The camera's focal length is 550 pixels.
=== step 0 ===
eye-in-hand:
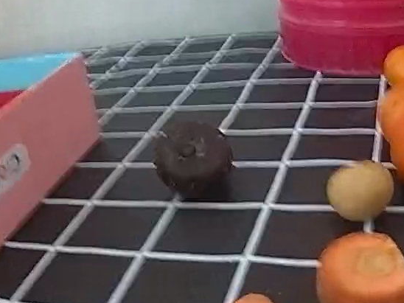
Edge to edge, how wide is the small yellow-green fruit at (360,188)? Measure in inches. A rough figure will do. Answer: Approximately 1 inch.
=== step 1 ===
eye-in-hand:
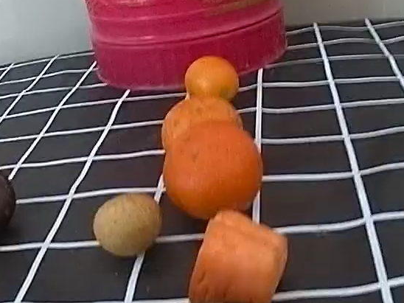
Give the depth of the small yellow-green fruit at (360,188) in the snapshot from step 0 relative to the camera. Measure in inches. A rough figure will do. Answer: The camera is 8 inches from the small yellow-green fruit at (360,188) in the snapshot from step 0.
